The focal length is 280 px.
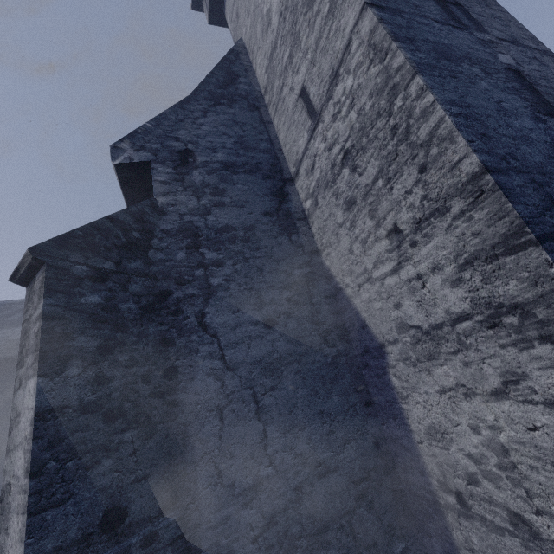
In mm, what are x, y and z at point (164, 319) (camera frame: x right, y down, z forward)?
(-1390, 527, 3408)

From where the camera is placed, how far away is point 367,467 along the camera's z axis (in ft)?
10.6

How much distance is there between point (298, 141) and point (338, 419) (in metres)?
4.30

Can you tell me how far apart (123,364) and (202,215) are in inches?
93.6

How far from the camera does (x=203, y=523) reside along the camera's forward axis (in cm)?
266

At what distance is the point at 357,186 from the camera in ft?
11.2

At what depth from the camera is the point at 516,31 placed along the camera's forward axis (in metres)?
4.08

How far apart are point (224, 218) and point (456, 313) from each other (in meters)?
3.30

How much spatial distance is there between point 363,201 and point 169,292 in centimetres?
269

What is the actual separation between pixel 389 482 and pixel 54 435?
3.43 m

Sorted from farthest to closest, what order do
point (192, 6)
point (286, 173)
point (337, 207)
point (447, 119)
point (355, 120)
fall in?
point (192, 6), point (286, 173), point (337, 207), point (355, 120), point (447, 119)

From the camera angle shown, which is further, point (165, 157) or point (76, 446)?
point (165, 157)

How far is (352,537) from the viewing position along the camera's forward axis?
2896 millimetres

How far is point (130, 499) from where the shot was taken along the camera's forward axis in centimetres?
241

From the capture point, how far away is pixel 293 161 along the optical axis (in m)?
5.02

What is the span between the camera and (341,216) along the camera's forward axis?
3.80m

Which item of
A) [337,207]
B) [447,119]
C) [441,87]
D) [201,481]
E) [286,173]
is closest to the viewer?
[447,119]

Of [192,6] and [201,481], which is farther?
[192,6]

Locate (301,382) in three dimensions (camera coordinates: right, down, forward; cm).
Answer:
(31, 133, 349)

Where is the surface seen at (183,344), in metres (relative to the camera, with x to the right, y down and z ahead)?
(-1.12, 0.82, 3.34)

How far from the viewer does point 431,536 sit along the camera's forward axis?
2912 mm

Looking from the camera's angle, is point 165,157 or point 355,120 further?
point 165,157

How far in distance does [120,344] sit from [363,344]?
2.88 metres
